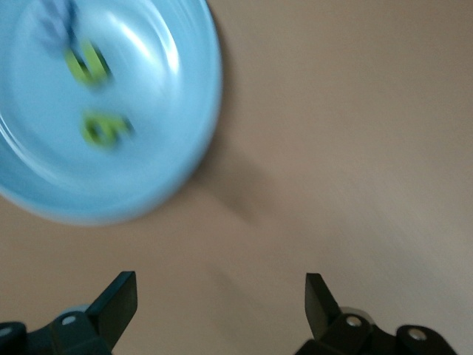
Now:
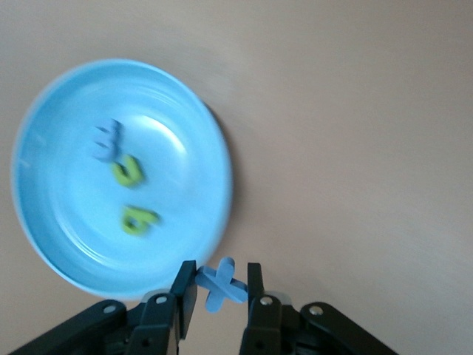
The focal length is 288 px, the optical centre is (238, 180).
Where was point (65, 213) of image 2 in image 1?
[3, 115]
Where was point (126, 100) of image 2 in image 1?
out of view
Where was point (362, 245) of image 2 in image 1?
[365, 153]
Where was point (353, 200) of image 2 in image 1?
[359, 100]
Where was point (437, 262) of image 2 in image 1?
[442, 171]
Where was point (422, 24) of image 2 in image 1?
out of view
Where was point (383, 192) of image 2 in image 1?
[393, 92]
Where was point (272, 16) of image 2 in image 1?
out of view
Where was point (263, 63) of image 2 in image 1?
out of view
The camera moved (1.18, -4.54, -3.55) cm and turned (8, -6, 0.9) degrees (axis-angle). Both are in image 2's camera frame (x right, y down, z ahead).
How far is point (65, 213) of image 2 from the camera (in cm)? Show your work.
In image 1: (3, 115)
Lens distortion: small
With the camera's turn undone = (3, 115) rotated by (-8, 6, -0.9) degrees = (53, 163)
Disparity in y = 163 - 213 = -50 px
Pixels from centre = 163 - 180 = -17 px
Depth = (focal length * move down - pixels from centre * move ahead) / disparity = (288 * (-4.54) - (-17) * (-3.55)) / (-50) = (-1307.52 - 60.35) / (-50) = -1367.87 / (-50) = 27.4 cm
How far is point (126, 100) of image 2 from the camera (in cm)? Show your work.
In image 1: out of view, so can't triangulate
Depth by eye ≈ 25.2 cm
